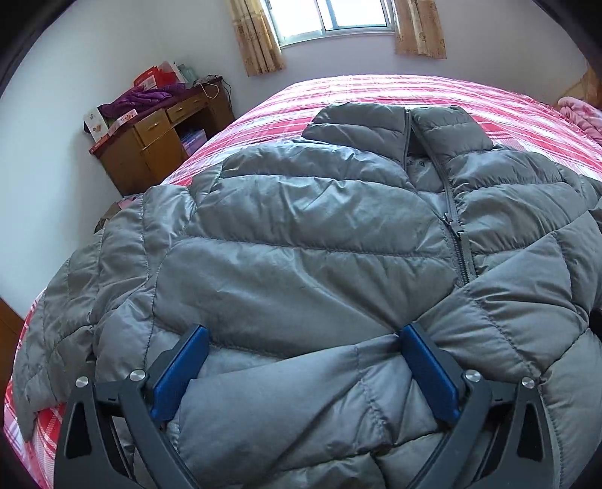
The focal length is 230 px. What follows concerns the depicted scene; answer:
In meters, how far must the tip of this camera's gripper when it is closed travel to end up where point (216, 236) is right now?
0.075

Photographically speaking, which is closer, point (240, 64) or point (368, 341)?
point (368, 341)

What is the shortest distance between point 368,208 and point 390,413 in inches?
4.28

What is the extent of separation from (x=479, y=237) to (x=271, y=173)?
15.1 centimetres

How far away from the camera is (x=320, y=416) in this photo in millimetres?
71

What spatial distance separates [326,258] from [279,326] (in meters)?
0.042

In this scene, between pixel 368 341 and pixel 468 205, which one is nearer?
pixel 368 341

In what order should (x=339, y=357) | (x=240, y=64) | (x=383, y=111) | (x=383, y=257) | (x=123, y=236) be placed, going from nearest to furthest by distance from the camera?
(x=339, y=357) → (x=383, y=257) → (x=123, y=236) → (x=383, y=111) → (x=240, y=64)

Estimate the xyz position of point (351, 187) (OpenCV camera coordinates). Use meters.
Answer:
(0.031, -0.046, 0.142)

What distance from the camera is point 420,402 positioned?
71 mm

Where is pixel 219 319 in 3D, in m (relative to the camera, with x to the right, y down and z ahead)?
(-0.042, 0.030, 0.108)

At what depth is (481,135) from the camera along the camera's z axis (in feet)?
0.522

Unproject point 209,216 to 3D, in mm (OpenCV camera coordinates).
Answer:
(-65, -30, 151)

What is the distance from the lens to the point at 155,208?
0.174m

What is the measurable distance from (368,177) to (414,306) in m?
0.094

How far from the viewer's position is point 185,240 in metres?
0.145

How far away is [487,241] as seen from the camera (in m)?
0.105

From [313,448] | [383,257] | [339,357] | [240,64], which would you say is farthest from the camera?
[240,64]

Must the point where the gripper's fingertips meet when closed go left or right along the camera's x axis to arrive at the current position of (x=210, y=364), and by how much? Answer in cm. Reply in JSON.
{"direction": "left", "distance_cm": 4.4}

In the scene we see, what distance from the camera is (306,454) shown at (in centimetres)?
6.2

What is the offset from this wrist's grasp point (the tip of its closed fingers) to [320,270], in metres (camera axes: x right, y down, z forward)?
(0.009, -0.029, -0.013)

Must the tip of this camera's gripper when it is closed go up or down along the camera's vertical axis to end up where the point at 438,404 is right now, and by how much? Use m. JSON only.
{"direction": "down", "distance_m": 0.018}

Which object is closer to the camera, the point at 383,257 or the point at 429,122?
the point at 383,257

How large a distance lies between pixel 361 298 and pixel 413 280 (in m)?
0.029

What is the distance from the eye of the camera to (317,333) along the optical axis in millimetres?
100

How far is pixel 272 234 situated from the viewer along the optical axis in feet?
0.438

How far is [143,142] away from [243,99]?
1.142m
